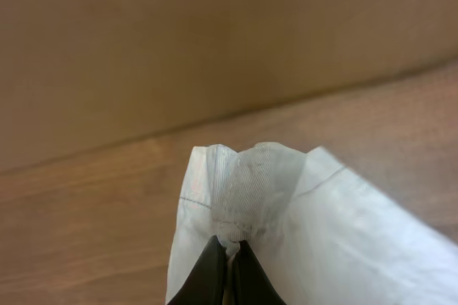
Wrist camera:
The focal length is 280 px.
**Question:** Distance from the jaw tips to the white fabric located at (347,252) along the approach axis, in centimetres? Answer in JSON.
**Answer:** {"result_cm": 12.8}

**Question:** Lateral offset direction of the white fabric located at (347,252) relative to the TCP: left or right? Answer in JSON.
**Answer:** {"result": "right"}

